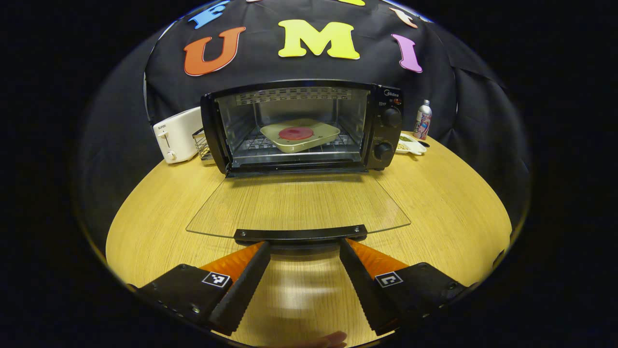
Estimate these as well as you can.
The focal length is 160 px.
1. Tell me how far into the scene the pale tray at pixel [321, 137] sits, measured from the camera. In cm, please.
Its depth is about 29 cm.
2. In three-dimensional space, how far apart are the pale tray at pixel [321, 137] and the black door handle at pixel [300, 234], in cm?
~21 cm
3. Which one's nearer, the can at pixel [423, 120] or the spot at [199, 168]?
The closer one is the spot at [199, 168].
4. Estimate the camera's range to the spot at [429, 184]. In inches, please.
That's 10 in.
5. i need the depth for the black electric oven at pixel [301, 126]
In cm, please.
I'd say 33 cm.
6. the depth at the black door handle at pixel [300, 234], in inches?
About 6 in from the camera.
